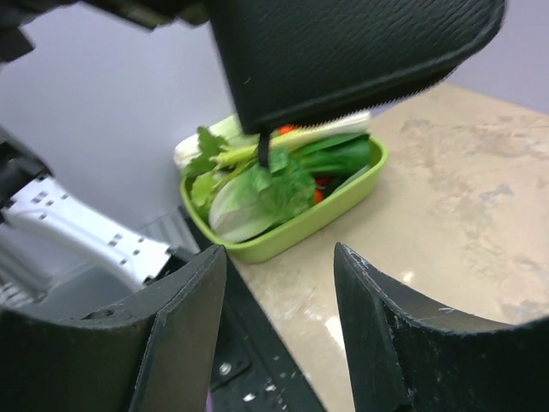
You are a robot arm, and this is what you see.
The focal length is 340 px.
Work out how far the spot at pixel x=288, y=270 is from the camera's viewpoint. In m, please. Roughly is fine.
The spot at pixel x=288, y=270 sits about 0.56 m away.
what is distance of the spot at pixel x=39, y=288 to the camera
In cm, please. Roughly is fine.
About 63 cm from the camera.
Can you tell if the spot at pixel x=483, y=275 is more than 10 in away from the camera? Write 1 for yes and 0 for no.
1
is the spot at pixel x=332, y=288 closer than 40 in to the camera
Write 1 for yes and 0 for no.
1
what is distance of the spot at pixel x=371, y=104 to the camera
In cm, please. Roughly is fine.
13 cm from the camera.
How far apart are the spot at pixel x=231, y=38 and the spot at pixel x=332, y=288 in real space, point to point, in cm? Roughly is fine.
Looks like 44 cm.
